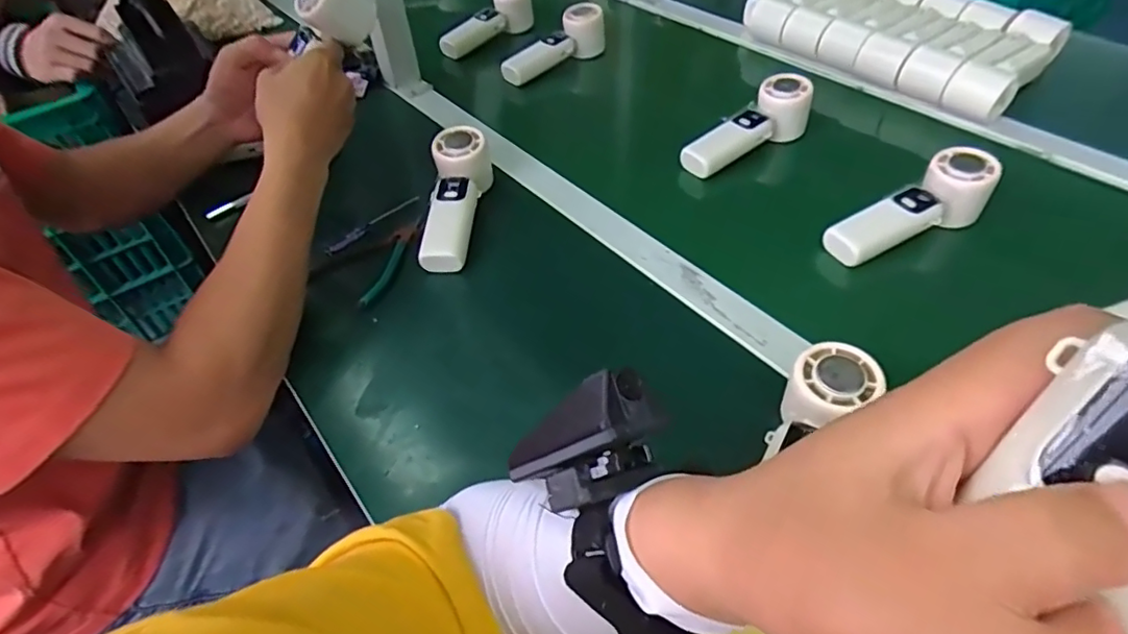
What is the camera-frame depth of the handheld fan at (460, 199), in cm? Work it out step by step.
Opposite edges: (466, 125), (448, 273)
Real size across the line of sight ≈ 14.9 cm
Size in the image = √((466 − 448)² + (273 − 125)²) = 149 px
Focal length ≈ 590 px
Depth = focal length × real size ÷ size in the image = 590 × 14.9 ÷ 149 = 59.0 cm
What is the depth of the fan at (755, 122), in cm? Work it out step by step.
Opposite edges: (697, 177), (811, 81)
Real size across the line of sight ≈ 16.4 cm
Size in the image = √((811 − 697)² + (177 − 81)²) = 149 px
Depth = focal length × real size ÷ size in the image = 590 × 16.4 ÷ 149 = 64.9 cm
